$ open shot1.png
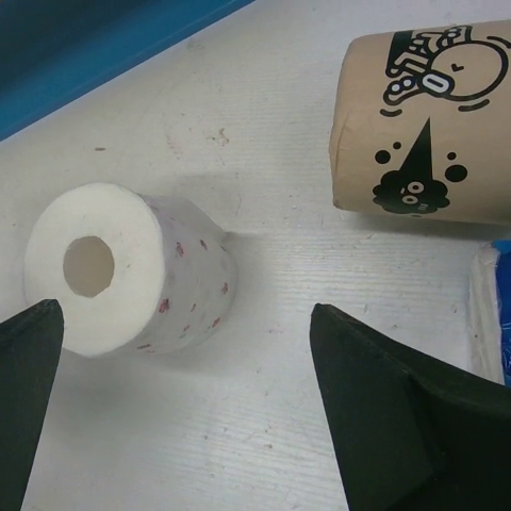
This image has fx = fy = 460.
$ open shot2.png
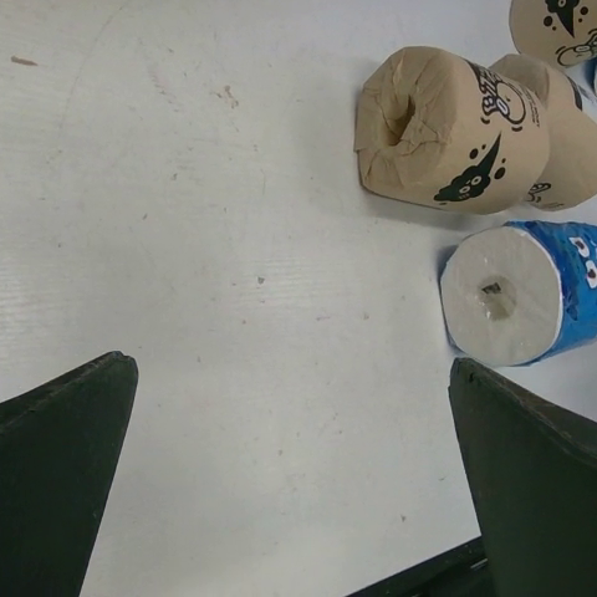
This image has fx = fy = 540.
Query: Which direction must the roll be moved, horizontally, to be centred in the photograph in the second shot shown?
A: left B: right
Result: A
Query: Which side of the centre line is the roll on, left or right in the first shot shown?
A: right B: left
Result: B
